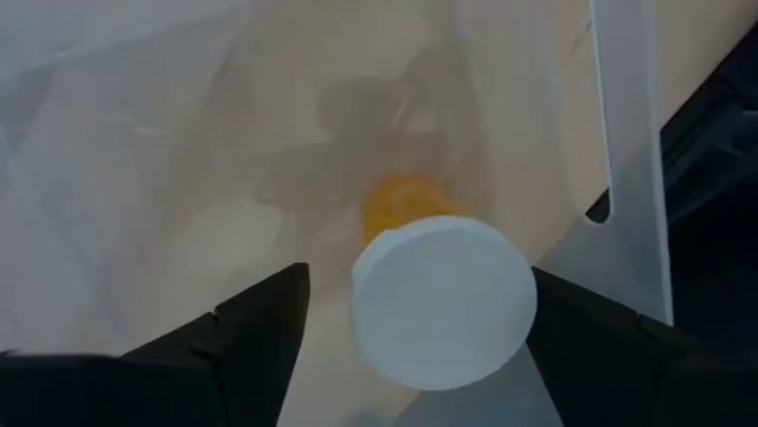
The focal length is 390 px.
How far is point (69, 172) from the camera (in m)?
0.15
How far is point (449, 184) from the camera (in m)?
0.16
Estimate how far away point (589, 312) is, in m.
0.07
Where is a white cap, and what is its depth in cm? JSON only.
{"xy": [445, 288], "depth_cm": 9.0}
